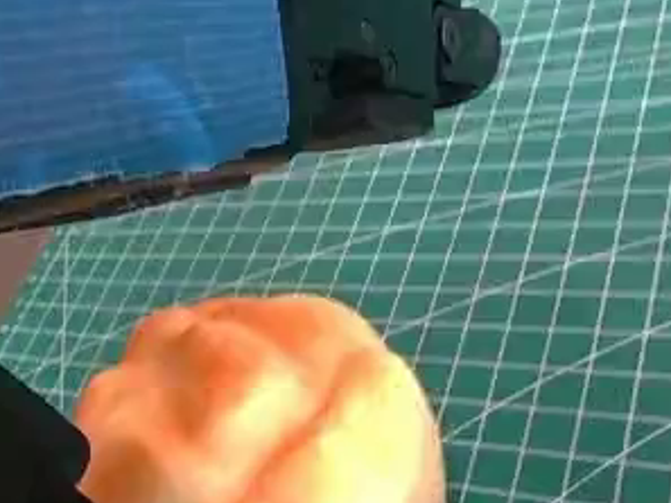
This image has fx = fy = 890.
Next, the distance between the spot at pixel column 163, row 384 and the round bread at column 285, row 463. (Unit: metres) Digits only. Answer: 0.03
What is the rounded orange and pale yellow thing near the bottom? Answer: It looks like a bread roll.
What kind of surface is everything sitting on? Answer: It is a green mat marked with a grid of white lines.
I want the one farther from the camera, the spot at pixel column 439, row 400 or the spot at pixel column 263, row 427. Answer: spot at pixel column 439, row 400
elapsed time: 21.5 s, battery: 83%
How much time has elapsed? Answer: 21.5 s
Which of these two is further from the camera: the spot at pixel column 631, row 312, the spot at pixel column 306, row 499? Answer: spot at pixel column 631, row 312
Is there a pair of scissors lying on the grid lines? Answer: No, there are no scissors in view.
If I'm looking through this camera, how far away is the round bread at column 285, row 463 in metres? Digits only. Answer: 0.15
